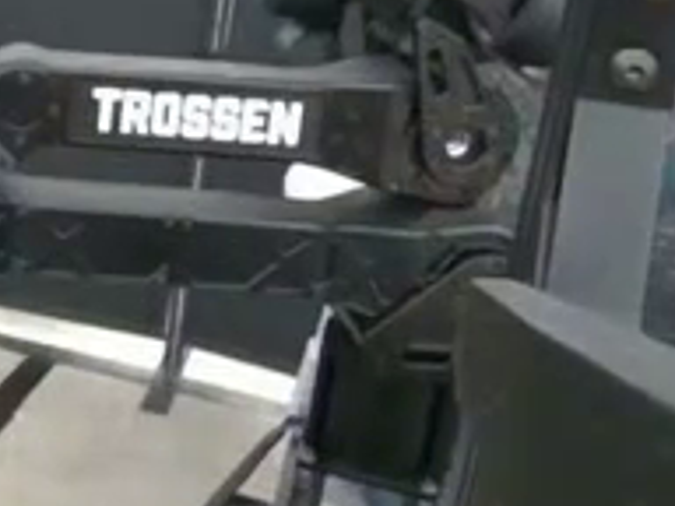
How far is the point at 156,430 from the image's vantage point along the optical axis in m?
1.973

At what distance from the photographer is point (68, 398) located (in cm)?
200.5

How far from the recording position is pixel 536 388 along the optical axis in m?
0.102

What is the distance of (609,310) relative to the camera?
265 millimetres

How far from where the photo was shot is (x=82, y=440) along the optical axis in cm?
188.8

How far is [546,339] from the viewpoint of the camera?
0.100 m
